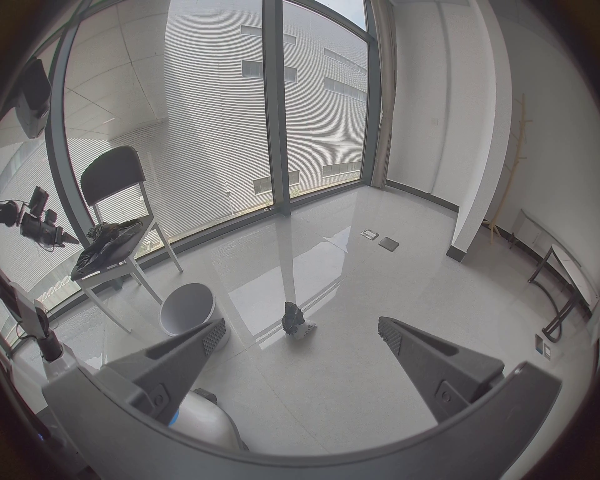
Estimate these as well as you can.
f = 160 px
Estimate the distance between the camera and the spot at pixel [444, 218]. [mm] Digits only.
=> 1426
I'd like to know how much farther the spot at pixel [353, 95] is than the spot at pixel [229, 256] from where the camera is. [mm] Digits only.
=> 437
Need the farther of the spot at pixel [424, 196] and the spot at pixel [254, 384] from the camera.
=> spot at pixel [424, 196]
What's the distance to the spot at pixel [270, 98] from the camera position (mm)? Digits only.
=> 950
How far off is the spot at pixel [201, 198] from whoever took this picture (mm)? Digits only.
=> 1076
